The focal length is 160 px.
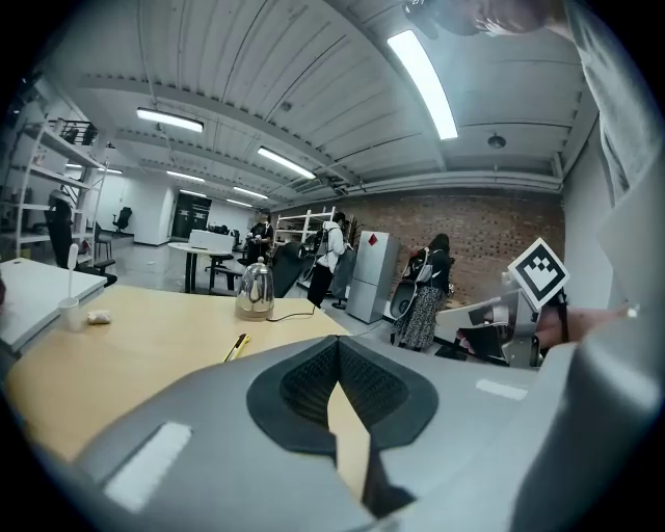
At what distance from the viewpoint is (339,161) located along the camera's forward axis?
275.4 centimetres

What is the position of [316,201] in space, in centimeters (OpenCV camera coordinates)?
(-55.2, -180.4, 451.4)

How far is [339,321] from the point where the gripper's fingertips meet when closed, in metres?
2.418

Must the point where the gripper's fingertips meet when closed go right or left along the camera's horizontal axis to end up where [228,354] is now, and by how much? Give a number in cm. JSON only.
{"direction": "left", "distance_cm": 27.2}

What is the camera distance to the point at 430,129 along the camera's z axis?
1371 mm

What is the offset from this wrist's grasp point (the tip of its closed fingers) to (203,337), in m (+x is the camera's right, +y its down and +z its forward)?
(-0.387, 0.167, 0.236)

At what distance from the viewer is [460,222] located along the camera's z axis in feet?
6.635

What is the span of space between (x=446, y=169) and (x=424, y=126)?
38.48 inches

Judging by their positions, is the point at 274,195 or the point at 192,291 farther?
the point at 274,195

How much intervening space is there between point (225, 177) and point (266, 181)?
4.601 ft

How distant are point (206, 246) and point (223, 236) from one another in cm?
29.7

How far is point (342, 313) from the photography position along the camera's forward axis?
2701mm

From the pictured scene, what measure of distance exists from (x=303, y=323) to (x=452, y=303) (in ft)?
6.657

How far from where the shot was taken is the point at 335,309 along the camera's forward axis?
2.850m

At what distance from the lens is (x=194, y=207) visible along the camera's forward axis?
155.25 inches

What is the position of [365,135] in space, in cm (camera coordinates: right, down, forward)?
(45.3, -187.2, 194.7)

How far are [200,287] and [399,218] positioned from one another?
3.807 metres

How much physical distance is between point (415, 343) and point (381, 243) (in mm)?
1462

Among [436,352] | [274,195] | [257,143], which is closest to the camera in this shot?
[436,352]

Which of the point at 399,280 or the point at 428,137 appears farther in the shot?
the point at 399,280

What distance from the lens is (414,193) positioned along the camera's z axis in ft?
8.539

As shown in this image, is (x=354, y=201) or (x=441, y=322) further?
(x=354, y=201)

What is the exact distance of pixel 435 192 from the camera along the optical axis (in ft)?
7.620

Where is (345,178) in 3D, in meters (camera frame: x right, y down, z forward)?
(0.223, -1.733, 3.047)

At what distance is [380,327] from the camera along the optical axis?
2349mm

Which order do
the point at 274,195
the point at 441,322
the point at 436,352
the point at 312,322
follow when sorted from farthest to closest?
the point at 274,195 → the point at 436,352 → the point at 312,322 → the point at 441,322

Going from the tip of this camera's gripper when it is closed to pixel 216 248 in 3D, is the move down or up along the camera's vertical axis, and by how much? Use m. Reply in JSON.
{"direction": "up", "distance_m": 0.227}
